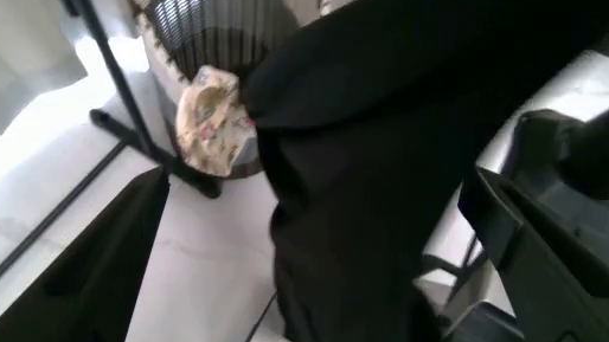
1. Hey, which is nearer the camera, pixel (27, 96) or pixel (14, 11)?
pixel (14, 11)
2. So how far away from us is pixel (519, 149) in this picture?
0.460 m
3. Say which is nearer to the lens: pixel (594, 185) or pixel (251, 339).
pixel (594, 185)
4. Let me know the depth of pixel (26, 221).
0.849 m
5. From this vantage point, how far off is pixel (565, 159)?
0.432 m
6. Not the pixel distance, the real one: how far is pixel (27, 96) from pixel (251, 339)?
0.815 m
